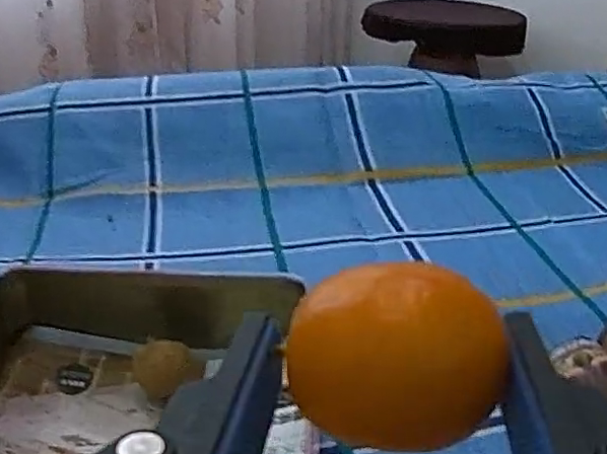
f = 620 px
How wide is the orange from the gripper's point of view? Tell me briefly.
About 38 mm.
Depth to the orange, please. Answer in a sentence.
It's about 95 mm away.
